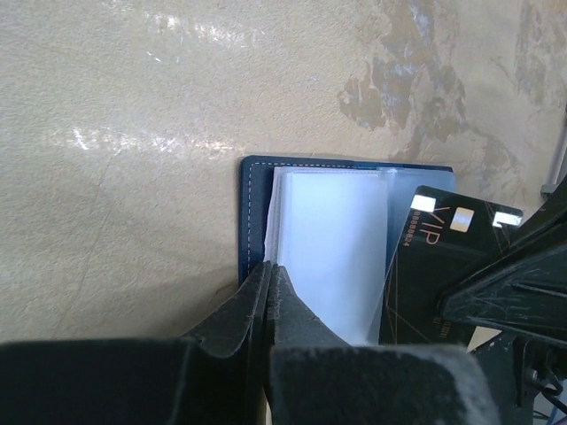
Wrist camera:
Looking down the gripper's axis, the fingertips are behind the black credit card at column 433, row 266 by 1.6 centimetres.
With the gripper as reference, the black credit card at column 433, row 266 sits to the right.
